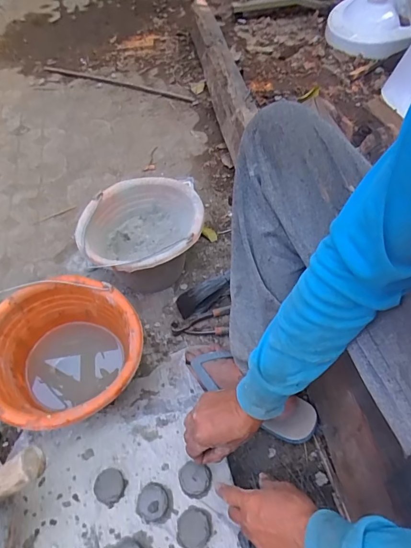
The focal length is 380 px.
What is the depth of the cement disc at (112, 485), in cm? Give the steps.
Edge pixels: (109, 467), (109, 507)
Physical span ~ 5.9 cm
Apparent span = 507 - 467 = 40 px
Distance from the camera = focal length * physical span / apparent span = 380 * 5.9 / 40 = 56.0 cm
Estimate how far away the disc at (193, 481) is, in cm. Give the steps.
Edge pixels: (191, 461), (191, 498)
Physical span ~ 5.5 cm
Apparent span = 498 - 461 = 37 px
Distance from the camera = focal length * physical span / apparent span = 380 * 5.5 / 37 = 56.5 cm
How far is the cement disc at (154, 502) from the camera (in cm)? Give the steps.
Edge pixels: (152, 482), (152, 522)
Physical span ~ 5.8 cm
Apparent span = 522 - 482 = 40 px
Distance from the camera = focal length * physical span / apparent span = 380 * 5.8 / 40 = 55.1 cm
